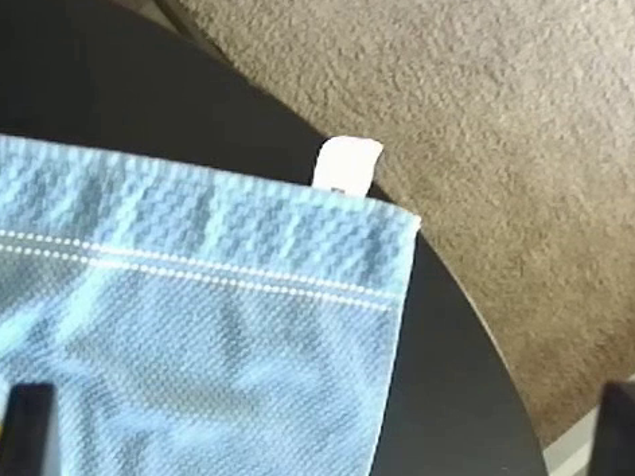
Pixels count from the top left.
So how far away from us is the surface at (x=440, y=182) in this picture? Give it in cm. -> Roughly 154.8 centimeters.
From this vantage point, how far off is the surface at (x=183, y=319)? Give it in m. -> Roughly 0.594 meters.
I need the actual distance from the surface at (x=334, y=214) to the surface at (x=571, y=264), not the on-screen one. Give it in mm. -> Roughly 1078 millimeters.
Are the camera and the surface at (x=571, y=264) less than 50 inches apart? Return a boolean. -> False
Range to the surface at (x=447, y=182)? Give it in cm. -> Roughly 155.2 centimeters.
